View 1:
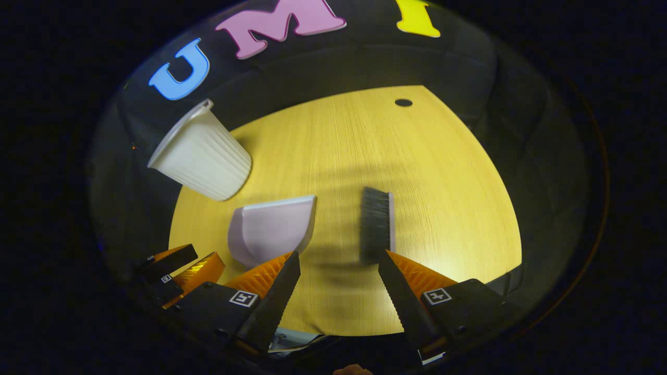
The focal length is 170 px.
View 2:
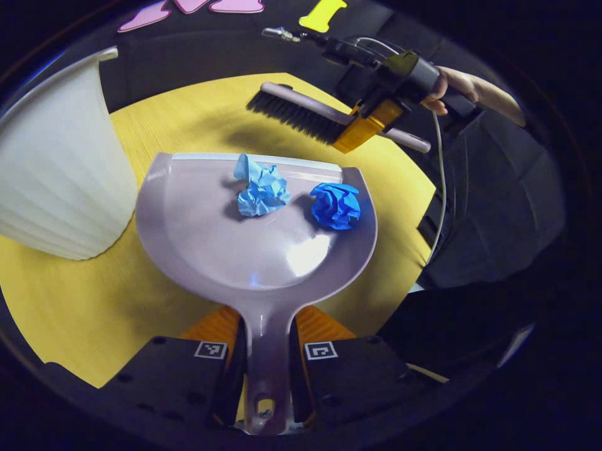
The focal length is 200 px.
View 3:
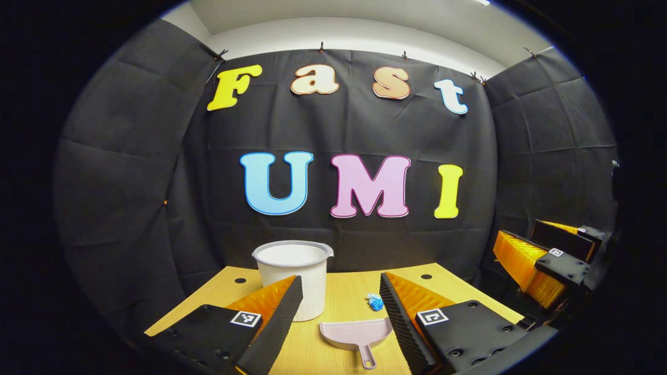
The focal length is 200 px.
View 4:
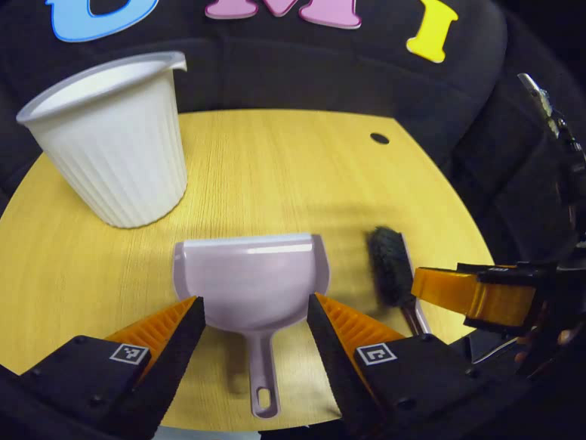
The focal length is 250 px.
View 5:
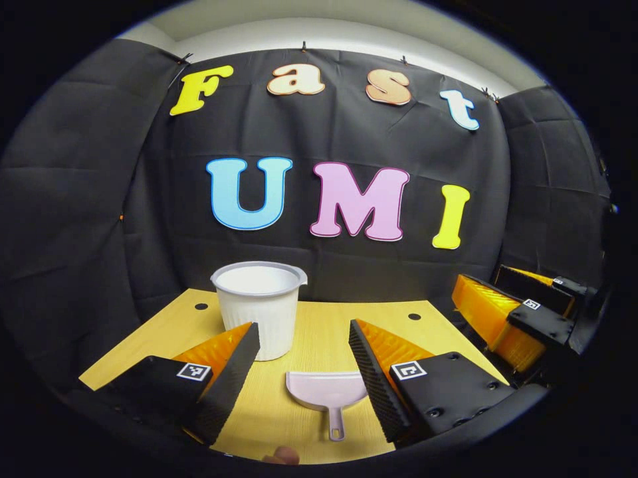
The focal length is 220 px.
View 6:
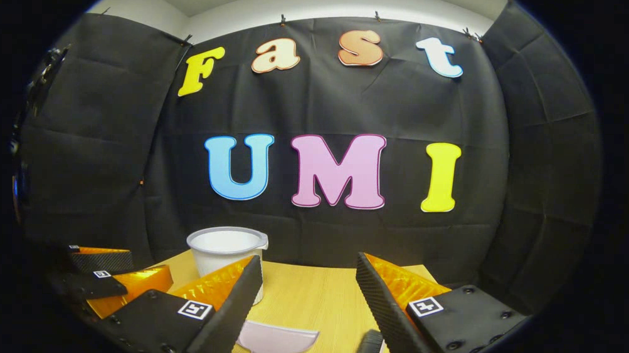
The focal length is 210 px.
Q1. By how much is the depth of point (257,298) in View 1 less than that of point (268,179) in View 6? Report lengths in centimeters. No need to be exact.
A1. 61 centimetres

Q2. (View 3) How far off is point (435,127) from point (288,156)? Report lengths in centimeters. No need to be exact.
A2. about 70 centimetres

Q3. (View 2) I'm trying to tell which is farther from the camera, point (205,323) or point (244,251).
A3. point (244,251)

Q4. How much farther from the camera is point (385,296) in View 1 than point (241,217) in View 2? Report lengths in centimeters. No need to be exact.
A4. 6 centimetres

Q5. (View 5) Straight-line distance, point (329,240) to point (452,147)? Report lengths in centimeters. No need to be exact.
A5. about 48 centimetres

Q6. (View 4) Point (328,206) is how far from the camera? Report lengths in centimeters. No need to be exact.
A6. about 33 centimetres

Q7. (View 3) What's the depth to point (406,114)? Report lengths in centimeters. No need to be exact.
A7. about 78 centimetres

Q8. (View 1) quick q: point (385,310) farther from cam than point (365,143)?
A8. no

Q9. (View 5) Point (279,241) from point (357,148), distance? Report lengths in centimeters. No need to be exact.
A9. about 33 centimetres

